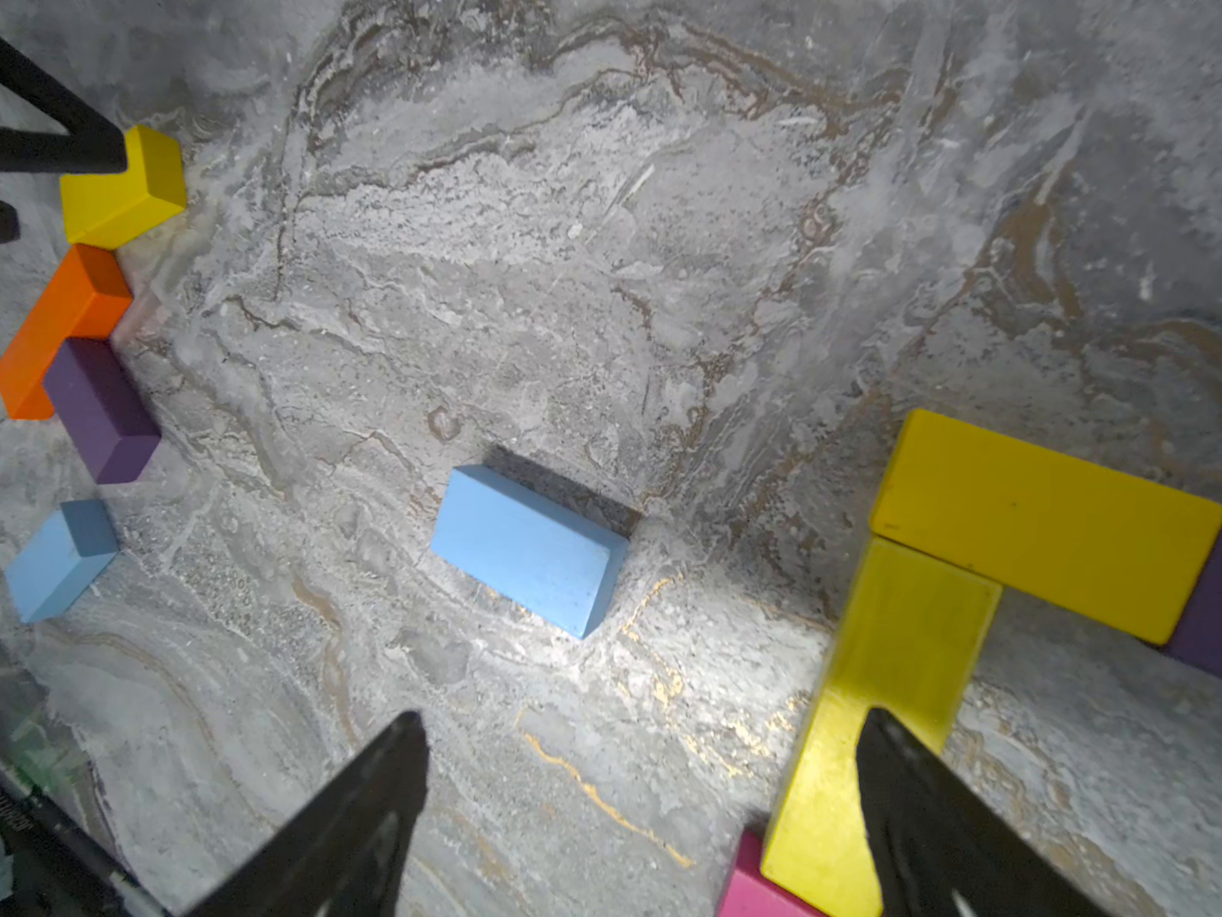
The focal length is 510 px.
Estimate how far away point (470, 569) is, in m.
0.16
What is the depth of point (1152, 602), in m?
0.11
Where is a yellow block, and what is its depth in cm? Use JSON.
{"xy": [121, 205], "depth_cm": 22.0}
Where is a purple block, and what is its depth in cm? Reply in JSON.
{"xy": [86, 384], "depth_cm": 22.9}
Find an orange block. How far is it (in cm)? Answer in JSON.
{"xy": [86, 297], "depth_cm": 23.0}
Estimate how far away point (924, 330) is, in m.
0.14
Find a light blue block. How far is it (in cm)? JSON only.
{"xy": [544, 556], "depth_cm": 15.5}
